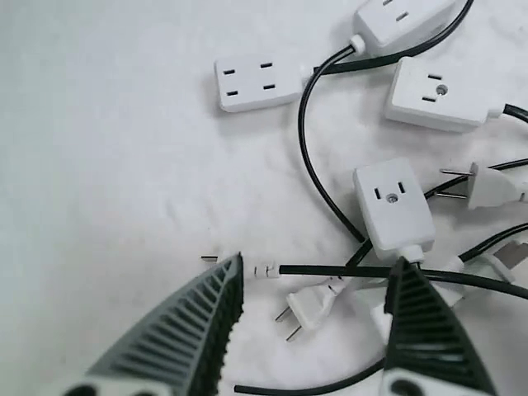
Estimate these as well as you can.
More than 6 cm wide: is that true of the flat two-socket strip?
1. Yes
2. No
2

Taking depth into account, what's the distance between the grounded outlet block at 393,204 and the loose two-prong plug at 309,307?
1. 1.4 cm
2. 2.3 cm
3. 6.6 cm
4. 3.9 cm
3

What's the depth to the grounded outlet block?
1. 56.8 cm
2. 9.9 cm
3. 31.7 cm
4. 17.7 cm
4

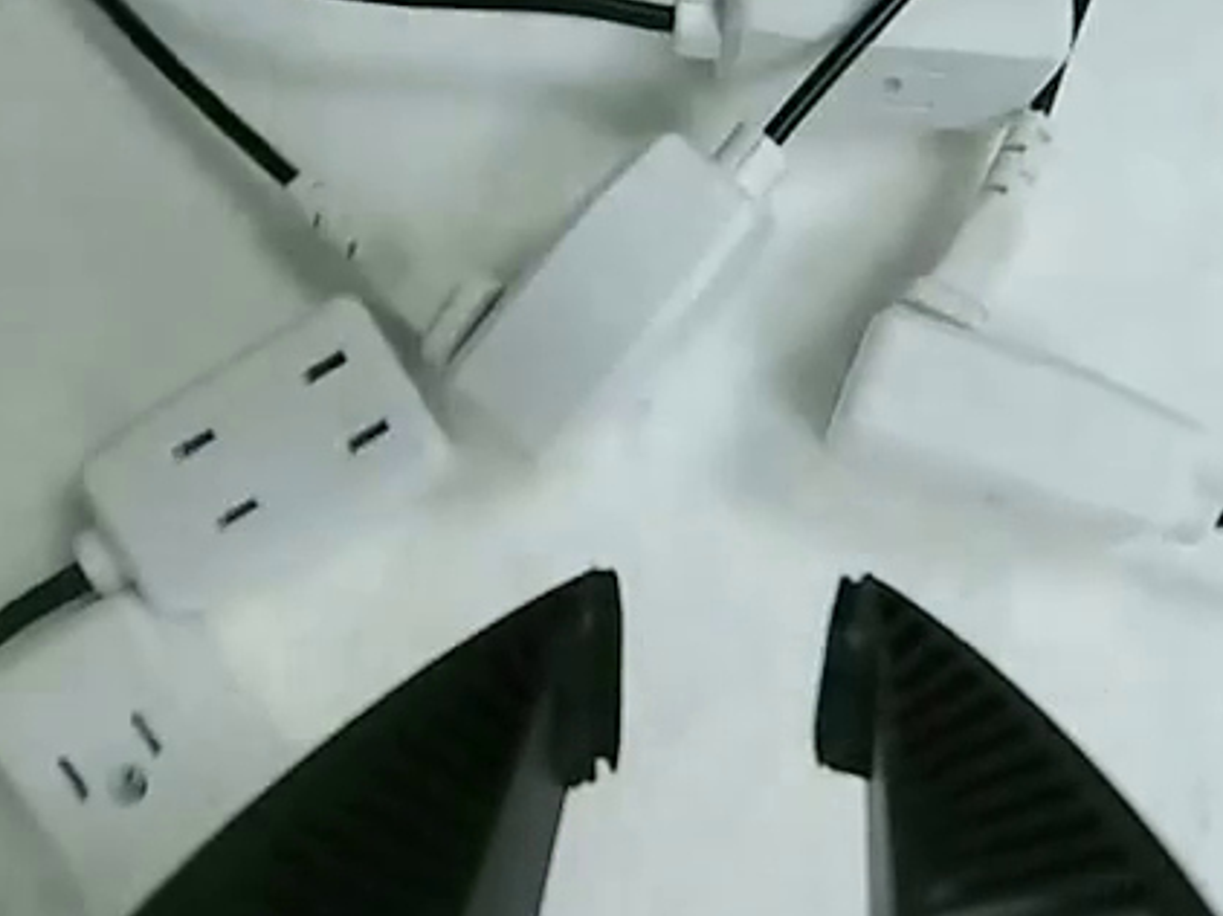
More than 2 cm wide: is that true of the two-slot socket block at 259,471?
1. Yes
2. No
1

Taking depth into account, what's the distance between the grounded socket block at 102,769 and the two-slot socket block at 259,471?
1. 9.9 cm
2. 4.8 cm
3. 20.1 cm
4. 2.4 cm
2

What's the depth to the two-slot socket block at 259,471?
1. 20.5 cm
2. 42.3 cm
1

